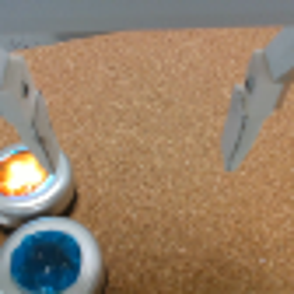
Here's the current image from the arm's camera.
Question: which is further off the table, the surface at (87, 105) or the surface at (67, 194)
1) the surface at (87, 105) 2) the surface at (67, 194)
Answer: 2

